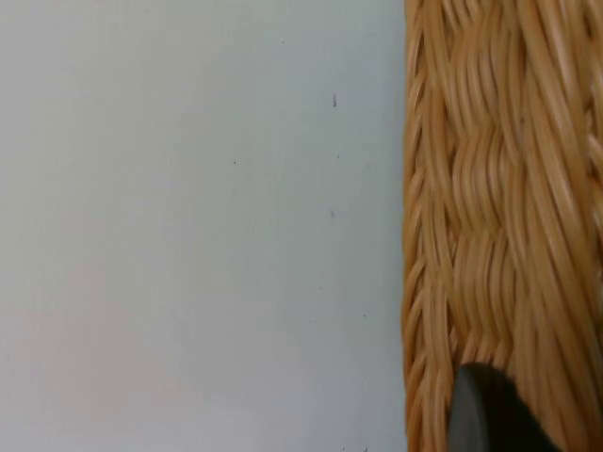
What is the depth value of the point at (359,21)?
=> 31.5 cm
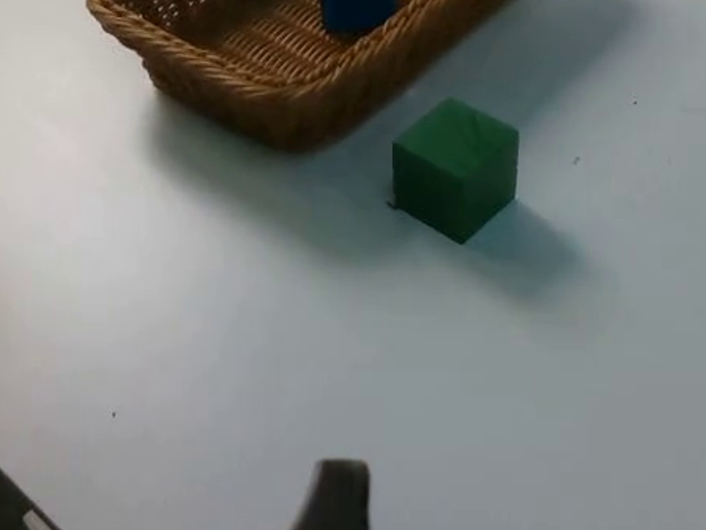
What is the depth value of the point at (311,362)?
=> 48.6 cm
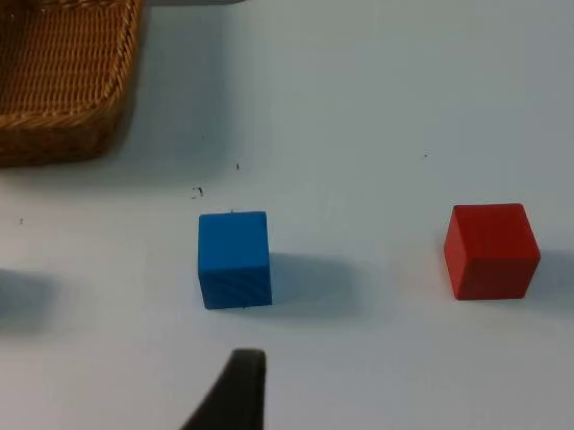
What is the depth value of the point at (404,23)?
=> 71.1 cm
